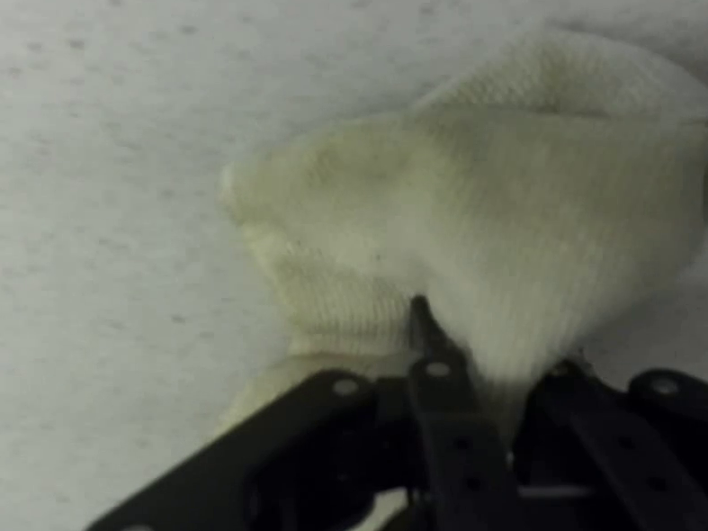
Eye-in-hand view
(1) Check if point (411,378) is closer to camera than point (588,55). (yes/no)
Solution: Yes
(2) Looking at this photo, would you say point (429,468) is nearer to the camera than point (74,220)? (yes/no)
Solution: Yes
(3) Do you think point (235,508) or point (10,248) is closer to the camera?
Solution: Point (235,508)
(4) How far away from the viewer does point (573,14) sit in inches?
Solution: 6.3 inches
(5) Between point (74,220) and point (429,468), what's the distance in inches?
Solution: 5.1 inches
